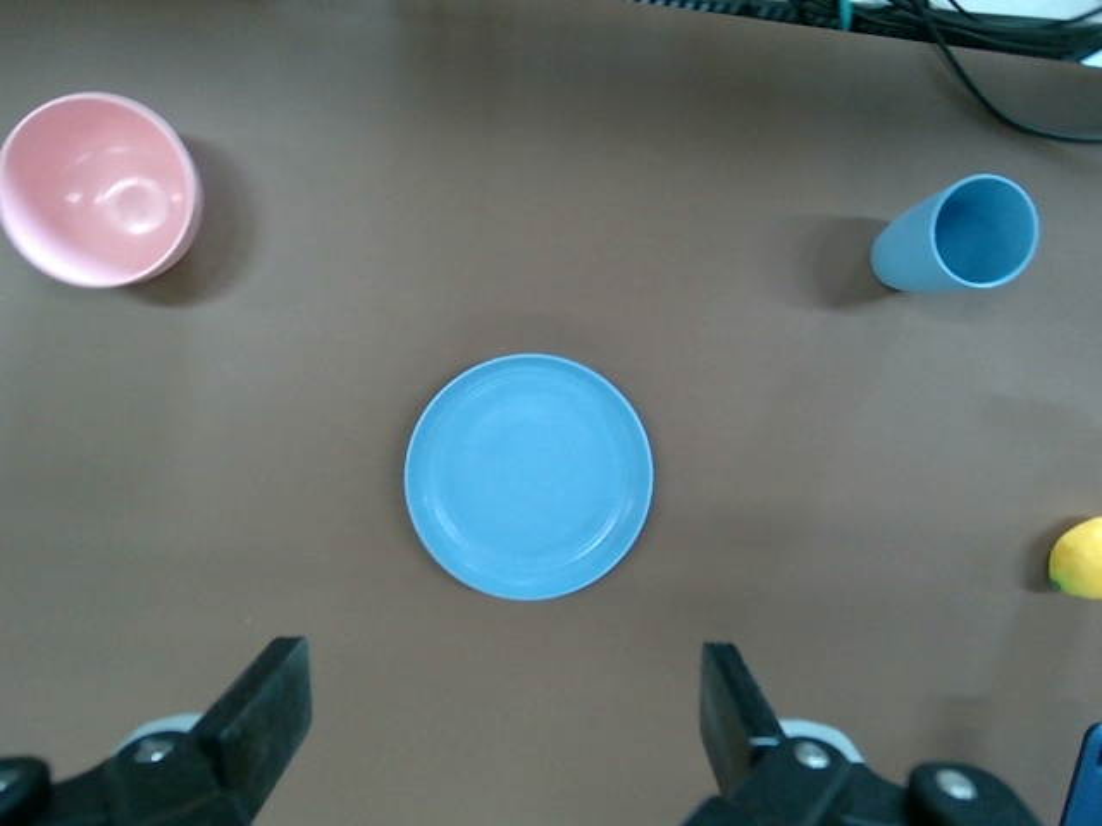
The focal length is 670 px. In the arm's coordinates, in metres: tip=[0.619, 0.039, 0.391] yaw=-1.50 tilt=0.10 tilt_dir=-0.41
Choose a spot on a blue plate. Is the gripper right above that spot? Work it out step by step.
Blue plate: pixel (529, 465)
Spot straight below the gripper: (517, 474)
Error right in the picture ≈ 0.011 m
Error up in the picture ≈ 0.007 m
Picture right, in the arm's axes = (cos(yaw), sin(yaw)) = (cos(-1.50), sin(-1.50)) = (0.071, -0.997)
Picture up, in the arm's axes = (-sin(yaw), cos(yaw)) = (0.997, 0.071)
Move = error right × picture right + error up × picture up = 0.011 × (0.071, -0.997) + 0.007 × (0.997, 0.071) = (0.008, -0.010) m
Target = tip + move = (0.619, 0.039) + (0.008, -0.010) = (0.627, 0.029) m
Distance to move = √(0.008² + (-0.010)²) = 0.013 m
Lined up (within 0.02 m)? 0.013 < 0.02, so yes
